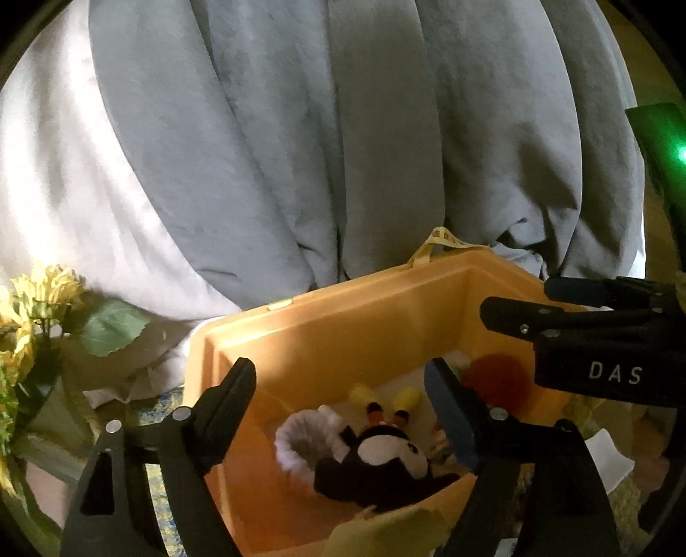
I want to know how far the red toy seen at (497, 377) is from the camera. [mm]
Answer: It's roughly 203 millimetres from the lens.
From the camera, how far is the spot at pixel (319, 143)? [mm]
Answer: 222 millimetres from the camera.
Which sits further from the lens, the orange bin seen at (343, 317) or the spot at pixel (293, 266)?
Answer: That would be the spot at pixel (293, 266).
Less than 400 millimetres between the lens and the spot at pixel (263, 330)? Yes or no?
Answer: yes
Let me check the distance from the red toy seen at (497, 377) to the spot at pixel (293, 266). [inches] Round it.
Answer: Best guess: 9 inches.
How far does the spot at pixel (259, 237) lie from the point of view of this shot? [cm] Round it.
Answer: It's roughly 24 centimetres from the lens.
